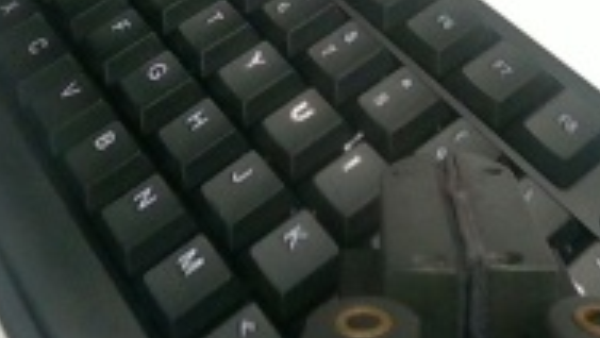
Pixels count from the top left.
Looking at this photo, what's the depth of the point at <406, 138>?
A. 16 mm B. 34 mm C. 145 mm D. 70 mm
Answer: C. 145 mm
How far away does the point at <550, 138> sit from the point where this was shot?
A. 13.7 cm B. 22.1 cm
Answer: A. 13.7 cm
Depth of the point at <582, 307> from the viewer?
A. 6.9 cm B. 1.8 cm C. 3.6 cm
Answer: A. 6.9 cm
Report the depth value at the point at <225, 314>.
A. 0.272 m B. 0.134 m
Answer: B. 0.134 m
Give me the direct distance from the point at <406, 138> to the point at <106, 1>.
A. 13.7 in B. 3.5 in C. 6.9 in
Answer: B. 3.5 in
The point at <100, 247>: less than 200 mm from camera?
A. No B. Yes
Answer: B. Yes
